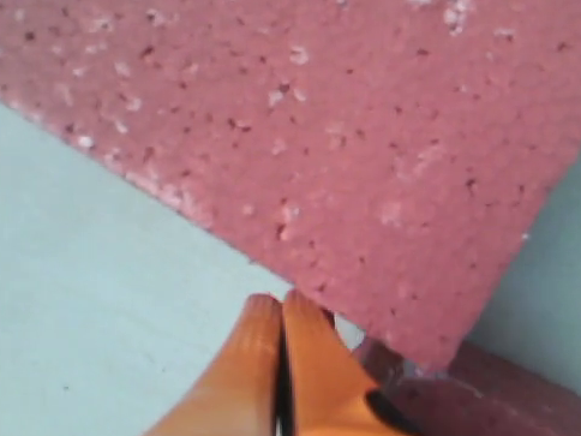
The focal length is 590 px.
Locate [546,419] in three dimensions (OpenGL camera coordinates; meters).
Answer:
(0.050, -0.040, -0.121)

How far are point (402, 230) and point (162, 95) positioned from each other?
4.9 centimetres

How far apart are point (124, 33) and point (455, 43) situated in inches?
2.25

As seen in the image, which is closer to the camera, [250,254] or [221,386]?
[221,386]

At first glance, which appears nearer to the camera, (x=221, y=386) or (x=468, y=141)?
(x=221, y=386)

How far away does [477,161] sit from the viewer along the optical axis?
0.343ft

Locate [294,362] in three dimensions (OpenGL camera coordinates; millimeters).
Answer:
(1, -21, -90)

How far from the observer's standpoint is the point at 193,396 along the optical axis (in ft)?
0.26

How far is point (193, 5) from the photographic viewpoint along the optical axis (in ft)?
0.33

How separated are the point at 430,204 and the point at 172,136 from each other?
0.05 m

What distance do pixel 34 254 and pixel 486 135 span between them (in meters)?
0.12

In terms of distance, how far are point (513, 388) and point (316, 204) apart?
0.213 feet

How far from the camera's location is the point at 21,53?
0.330 ft

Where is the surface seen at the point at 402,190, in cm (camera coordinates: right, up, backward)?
(2.0, 0.5, -10.5)

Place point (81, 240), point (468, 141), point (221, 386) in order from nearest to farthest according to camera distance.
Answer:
1. point (221, 386)
2. point (468, 141)
3. point (81, 240)

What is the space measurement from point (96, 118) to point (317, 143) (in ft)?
0.13

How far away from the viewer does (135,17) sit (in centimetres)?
10.0

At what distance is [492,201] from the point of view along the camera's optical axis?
0.346 feet

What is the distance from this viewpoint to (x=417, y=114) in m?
0.10

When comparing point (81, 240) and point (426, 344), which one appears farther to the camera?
point (81, 240)

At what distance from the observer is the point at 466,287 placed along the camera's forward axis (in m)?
0.11

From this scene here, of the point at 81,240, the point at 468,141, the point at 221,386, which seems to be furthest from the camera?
the point at 81,240

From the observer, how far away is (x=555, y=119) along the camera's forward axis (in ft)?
0.34
